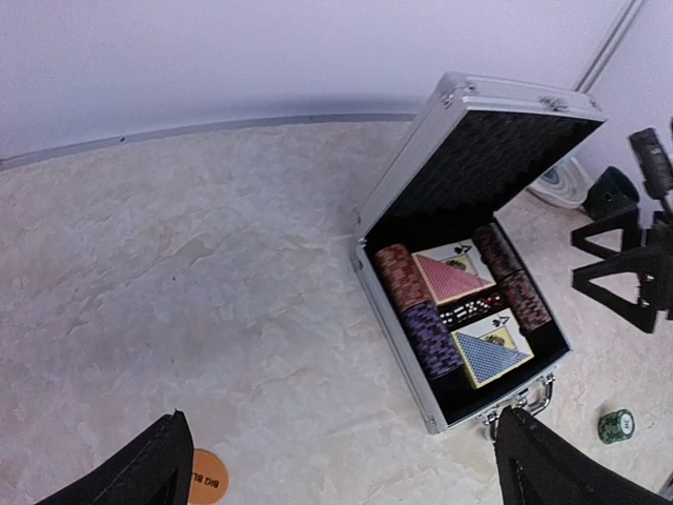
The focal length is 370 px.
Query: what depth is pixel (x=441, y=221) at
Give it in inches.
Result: 16.3 inches
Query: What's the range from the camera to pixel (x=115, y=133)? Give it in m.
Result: 0.447 meters
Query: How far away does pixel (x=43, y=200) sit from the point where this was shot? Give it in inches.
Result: 14.1 inches
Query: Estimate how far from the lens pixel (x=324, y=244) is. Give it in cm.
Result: 41.4 centimeters
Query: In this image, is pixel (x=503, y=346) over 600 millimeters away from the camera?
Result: no
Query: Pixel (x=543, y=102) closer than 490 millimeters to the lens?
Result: yes
